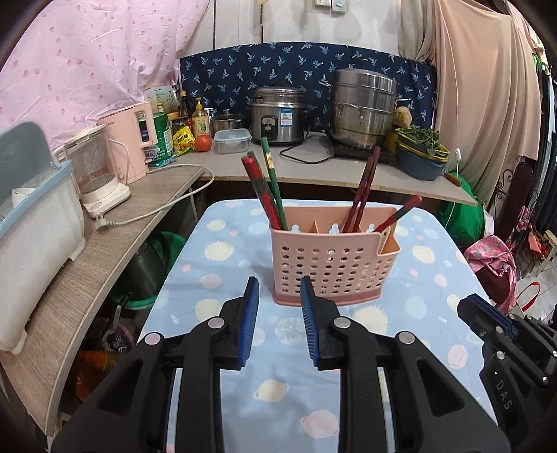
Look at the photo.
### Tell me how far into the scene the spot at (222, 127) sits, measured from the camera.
I'd estimate 95.9 centimeters.

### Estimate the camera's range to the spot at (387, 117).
Maybe 68.1 centimeters.

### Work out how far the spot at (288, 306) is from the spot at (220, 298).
Close to 11.3 centimeters.

